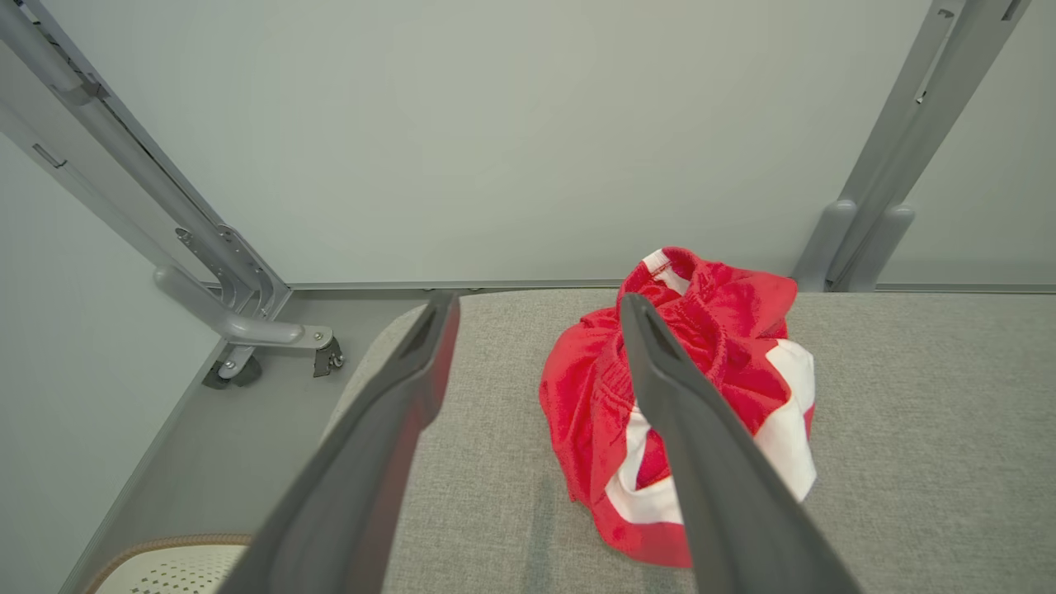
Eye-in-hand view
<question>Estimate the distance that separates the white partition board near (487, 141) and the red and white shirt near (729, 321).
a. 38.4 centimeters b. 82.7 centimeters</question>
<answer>a.</answer>
